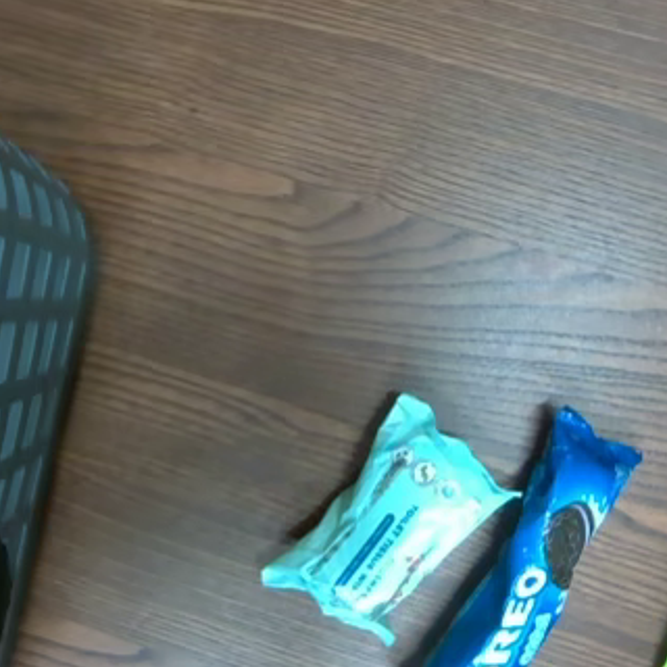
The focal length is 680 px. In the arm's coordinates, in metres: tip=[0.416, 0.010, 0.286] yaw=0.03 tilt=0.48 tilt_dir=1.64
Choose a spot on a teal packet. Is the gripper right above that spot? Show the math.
Teal packet: at (424, 497)
Spot straight below the gripper: (365, 392)
Gap right in the picture ~ 0.032 m
Gap up in the picture ~ -0.052 m
Picture right, in the arm's axes = (cos(yaw), sin(yaw)) = (cos(0.03), sin(0.03)) = (1.000, 0.030)
Picture up, in the arm's axes = (-sin(yaw), cos(yaw)) = (-0.030, 1.000)
Move = gap right * picture right + gap up * picture up = 0.032 * (1.000, 0.030) + (-0.052) * (-0.030, 1.000) = (0.034, -0.051) m
Goal = tip + move = (0.416, 0.010) + (0.034, -0.051) = (0.450, -0.041) m
Distance to move = sqrt(0.034**2 + (-0.051)**2) = 0.061 m
Lined up (within 0.02 m)? 0.061 >= 0.02, so no
